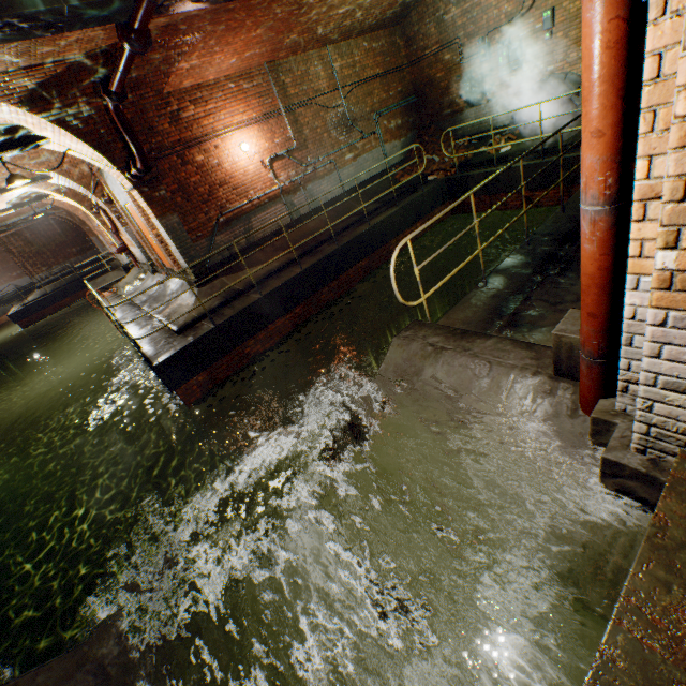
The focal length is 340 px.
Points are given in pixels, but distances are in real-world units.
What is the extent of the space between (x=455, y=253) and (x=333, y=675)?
1212cm

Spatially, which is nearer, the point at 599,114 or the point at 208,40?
the point at 599,114

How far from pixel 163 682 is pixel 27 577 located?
42.8ft

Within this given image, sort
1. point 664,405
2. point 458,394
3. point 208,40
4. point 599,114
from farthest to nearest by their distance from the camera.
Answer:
point 208,40 > point 458,394 > point 664,405 > point 599,114

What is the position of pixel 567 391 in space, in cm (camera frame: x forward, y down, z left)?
(269, 38, -176)

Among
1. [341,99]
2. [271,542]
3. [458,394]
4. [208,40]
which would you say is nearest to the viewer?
[458,394]

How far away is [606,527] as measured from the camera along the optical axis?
2.14m

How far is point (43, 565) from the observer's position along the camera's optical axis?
10.9 metres

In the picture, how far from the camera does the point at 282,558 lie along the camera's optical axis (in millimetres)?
3139

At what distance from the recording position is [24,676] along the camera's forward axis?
2396mm

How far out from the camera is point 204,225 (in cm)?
896

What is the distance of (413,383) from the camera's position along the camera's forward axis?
3.65m

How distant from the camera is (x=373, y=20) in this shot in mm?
10086

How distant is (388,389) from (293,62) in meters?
10.2

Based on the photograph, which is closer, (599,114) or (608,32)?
(608,32)

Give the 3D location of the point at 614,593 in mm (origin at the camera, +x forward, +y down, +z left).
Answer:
(1908, 1392, -1512)

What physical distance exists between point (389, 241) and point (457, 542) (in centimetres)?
886

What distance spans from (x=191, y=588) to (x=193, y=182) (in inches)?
343

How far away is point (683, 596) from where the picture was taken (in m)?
1.38

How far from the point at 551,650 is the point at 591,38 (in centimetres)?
301

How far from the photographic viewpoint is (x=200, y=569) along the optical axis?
2932 mm

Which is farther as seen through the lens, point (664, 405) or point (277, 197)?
point (277, 197)

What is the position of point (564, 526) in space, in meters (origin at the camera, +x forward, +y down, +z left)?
(2.23, 1.20, -1.44)
